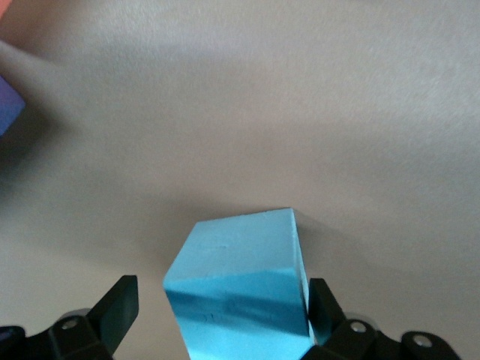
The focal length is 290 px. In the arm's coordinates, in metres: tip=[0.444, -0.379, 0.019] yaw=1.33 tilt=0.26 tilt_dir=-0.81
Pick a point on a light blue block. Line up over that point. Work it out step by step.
Light blue block: pixel (235, 285)
Going straight down, the gripper lands at: (224, 293)
Error right in the image: about 0.013 m
Error up in the image: about 0.031 m
Image right, in the arm's axes = (cos(yaw), sin(yaw)) = (cos(1.33), sin(1.33)) = (0.238, 0.971)
Image up, in the arm's axes = (-sin(yaw), cos(yaw)) = (-0.971, 0.238)
Move = error right * image right + error up * image up = 0.013 * (0.238, 0.971) + 0.031 * (-0.971, 0.238) = (-0.027, 0.020) m
New position = tip + move = (0.444, -0.379) + (-0.027, 0.020) = (0.417, -0.359) m
Distance to move = sqrt((-0.027)^2 + 0.020^2) = 0.034 m
Lined up already (within 0.02 m)? 0.034 >= 0.02, so no
